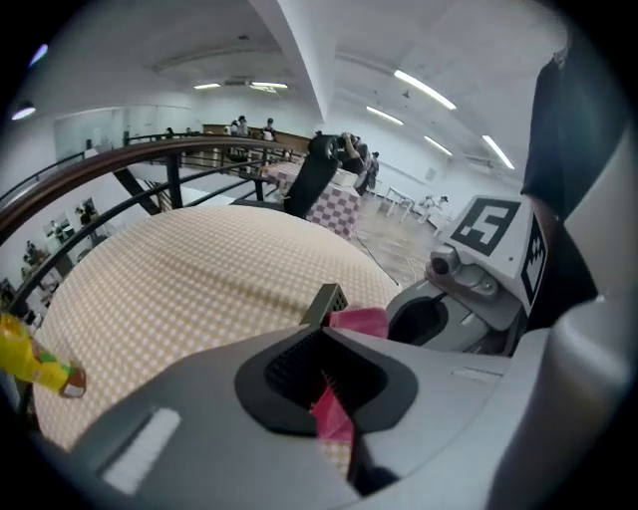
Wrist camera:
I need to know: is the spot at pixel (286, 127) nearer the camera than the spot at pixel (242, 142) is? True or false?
False
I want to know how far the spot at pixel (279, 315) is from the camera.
Approx. 27.5 centimeters
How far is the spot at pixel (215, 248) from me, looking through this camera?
Approx. 35.3 centimeters
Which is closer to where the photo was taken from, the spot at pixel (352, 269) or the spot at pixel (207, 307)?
The spot at pixel (207, 307)
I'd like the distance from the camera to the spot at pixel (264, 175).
Approx. 126.5 centimeters
